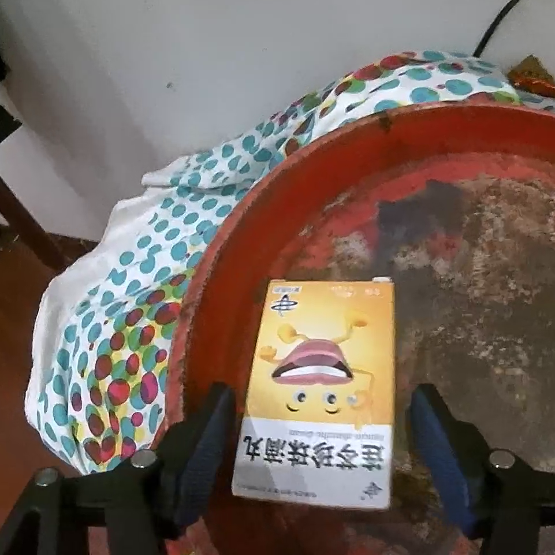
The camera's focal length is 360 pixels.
* **width across the small yellow carton:** 5 cm
* **the small yellow carton depth estimate:** 11 cm
